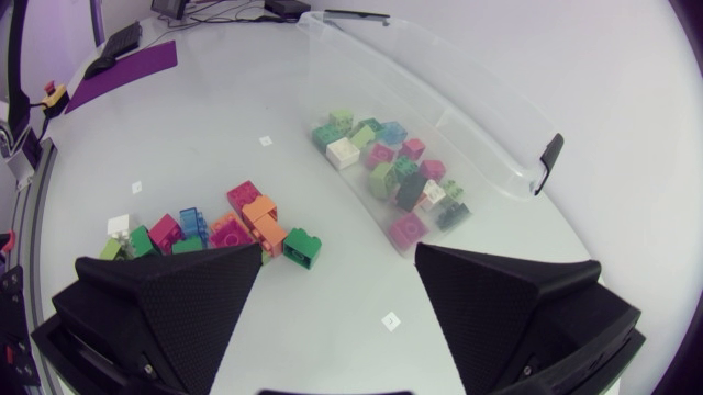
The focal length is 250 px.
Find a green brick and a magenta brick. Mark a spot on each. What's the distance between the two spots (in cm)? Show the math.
Green brick: pixel (301, 245), depth ≈ 22.3 cm
Magenta brick: pixel (433, 170), depth ≈ 17.9 cm
Offset in the image plane ≈ 12.5 cm
Depth offset = 22.3 − 17.9 = 4.4 cm
Straight-line distance = √(offset in the image plane² + depth offset²) = √(12.5² + 4.4²) = 13.3 cm
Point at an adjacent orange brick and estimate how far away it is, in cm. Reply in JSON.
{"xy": [261, 207], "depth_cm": 23.9}
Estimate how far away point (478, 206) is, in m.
0.15
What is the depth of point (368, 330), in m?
0.21
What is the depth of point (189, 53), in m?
0.51
